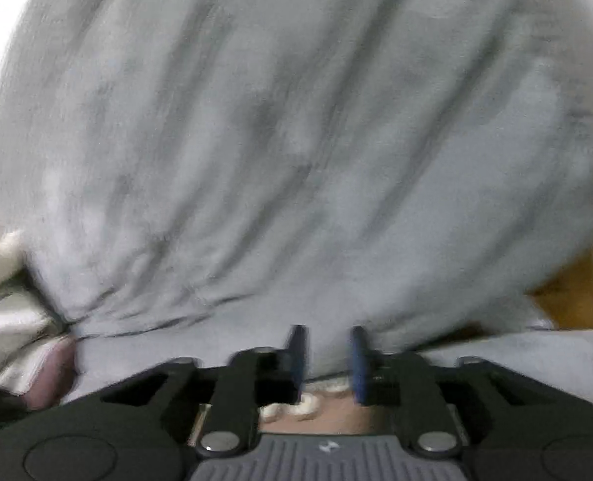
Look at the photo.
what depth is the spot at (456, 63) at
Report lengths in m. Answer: 0.137 metres.
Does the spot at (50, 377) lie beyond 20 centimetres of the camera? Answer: Yep.
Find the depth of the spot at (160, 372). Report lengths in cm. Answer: 8.4 centimetres.
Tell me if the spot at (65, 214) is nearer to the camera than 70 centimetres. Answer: Yep.
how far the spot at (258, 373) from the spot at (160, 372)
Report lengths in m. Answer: 0.025 metres.
